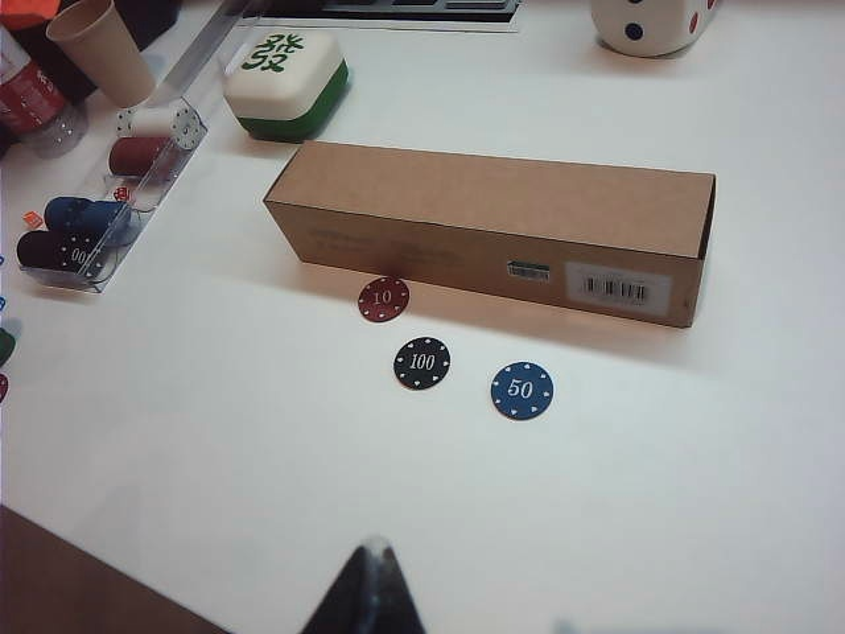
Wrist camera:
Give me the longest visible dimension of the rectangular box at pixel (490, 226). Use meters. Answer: About 0.290m, I think.
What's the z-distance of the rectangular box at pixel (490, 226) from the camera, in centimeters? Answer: 36.5cm.
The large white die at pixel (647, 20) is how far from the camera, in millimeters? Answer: I'd estimate 485mm.
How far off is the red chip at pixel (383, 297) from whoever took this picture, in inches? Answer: The depth is 17.2in.
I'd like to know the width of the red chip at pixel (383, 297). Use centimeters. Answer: About 3.9cm, judging by the image.
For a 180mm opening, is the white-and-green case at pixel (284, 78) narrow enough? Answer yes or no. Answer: yes
